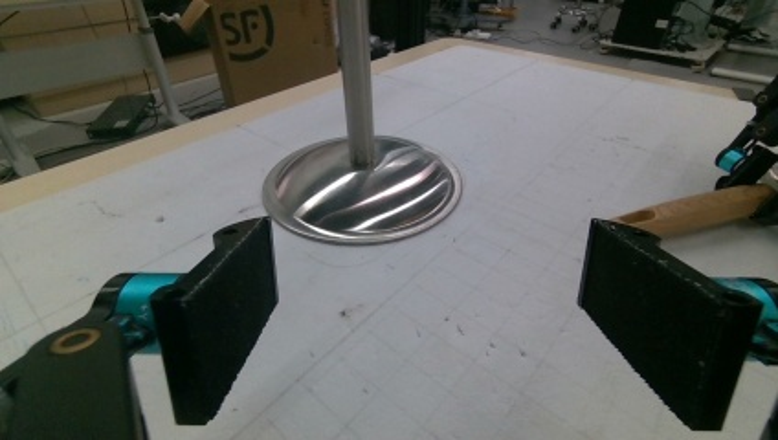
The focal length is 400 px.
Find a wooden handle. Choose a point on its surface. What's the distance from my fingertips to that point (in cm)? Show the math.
Where the fingertips would meet: at (423, 246), depth ≈ 11.4 cm
Wooden handle: at (681, 215), depth ≈ 24.5 cm
Ahead = object depth - fingertip depth = 24.5 - 11.4 = 13.1 cm
Right of the fingertips ≈ 17.2 cm
Down from the fingertips ≈ -1.0 cm
Straight-line distance = sqrt(ahead^2 + right^2 + down^2) = sqrt(13.1^2 + 17.2^2 + (-1.0)^2) = 21.6 cm
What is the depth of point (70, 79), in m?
1.551
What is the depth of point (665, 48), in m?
2.641
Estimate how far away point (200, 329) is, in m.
0.068
